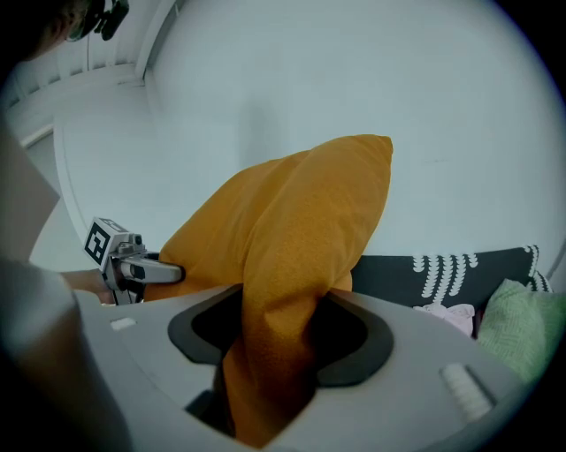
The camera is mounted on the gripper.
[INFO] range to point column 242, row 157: 70.0cm
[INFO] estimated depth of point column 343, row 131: 41.3cm
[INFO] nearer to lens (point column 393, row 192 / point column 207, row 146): Point column 393, row 192
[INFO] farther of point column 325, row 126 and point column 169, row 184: Point column 169, row 184
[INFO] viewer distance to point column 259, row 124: 54.8cm
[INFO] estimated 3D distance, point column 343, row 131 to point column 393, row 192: 29.8cm
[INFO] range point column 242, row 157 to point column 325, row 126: 46.9cm
